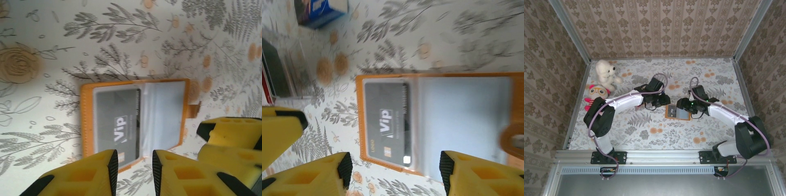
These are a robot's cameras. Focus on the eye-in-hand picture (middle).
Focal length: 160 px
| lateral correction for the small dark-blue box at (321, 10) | Left. |
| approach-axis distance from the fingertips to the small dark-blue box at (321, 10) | 5 in. |
